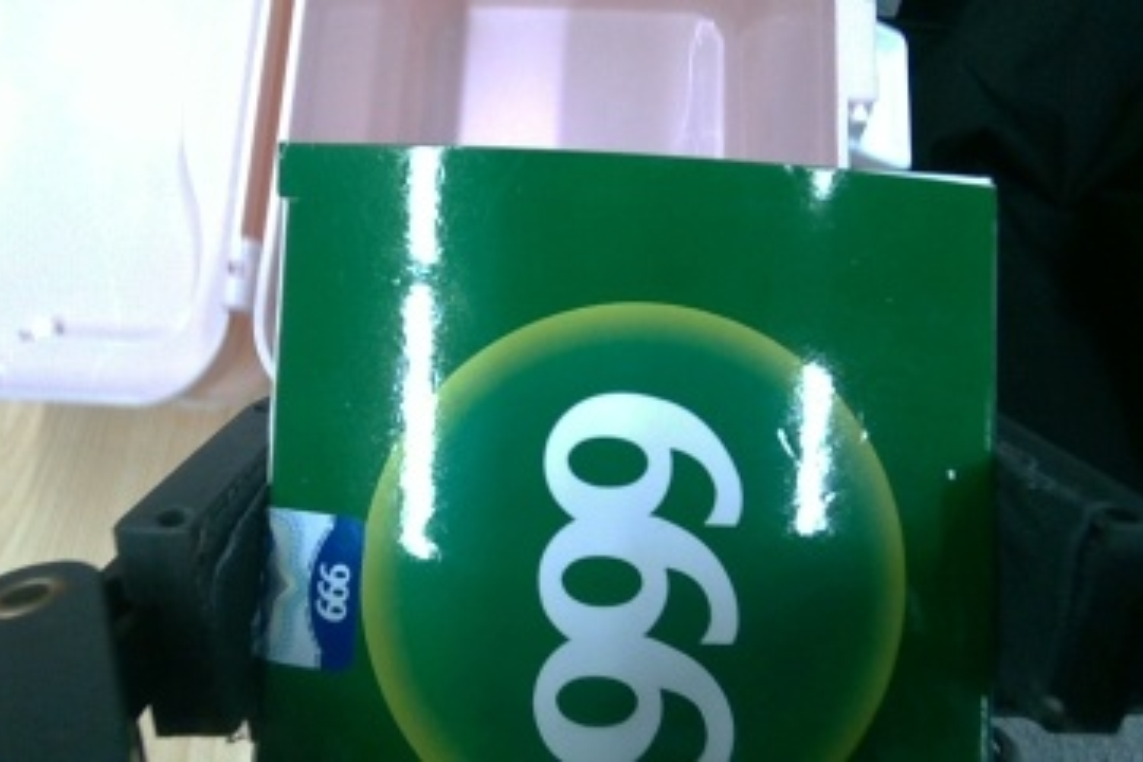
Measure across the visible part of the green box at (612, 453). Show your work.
Real span ≈ 7.7 cm
Endpoints: (275, 452), (990, 455)
Span in the image = √((990 - 275)² + (455 - 452)²) = 715 px
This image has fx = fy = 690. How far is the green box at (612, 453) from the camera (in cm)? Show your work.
Distance from the camera = focal length × real span / span in the image = 690 × 7.7 / 715 = 7.4 cm
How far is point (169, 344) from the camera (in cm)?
19.2
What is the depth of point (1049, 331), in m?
0.313
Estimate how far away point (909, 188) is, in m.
0.074
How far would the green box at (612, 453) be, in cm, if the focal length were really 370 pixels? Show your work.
Distance from the camera = focal length × real span / span in the image = 370 × 7.7 / 715 = 4.0 cm
